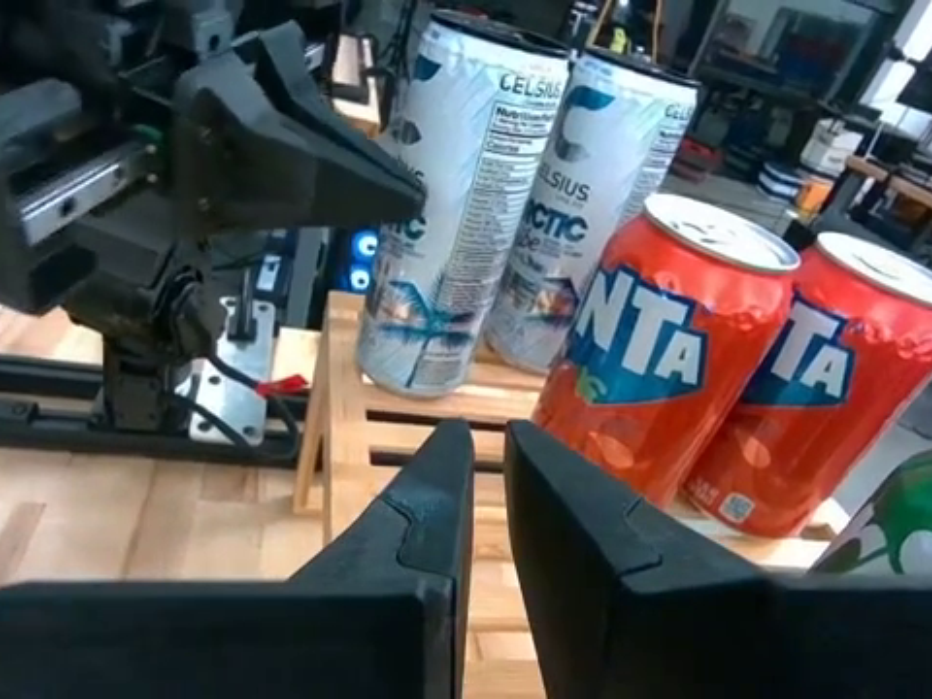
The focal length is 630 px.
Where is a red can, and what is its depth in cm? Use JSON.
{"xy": [684, 309], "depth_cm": 19.4}
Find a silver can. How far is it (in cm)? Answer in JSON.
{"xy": [628, 107], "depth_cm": 26.3}
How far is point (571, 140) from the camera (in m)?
0.280
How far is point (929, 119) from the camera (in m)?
3.184
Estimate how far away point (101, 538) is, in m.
0.377
